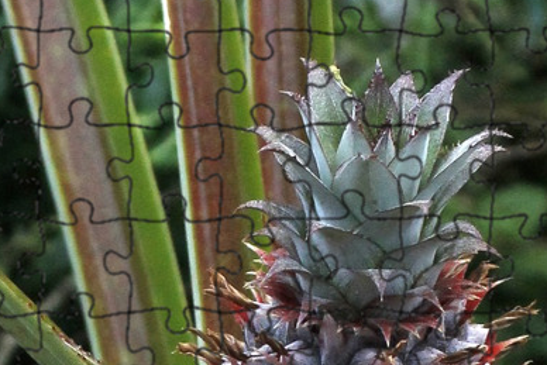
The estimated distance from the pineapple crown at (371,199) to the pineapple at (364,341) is 0.050 meters.
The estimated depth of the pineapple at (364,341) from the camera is 0.669 meters.
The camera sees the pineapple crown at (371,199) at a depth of 0.673 meters.
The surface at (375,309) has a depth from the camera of 0.674 meters.
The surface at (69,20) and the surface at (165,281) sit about 0.119 meters from each other.
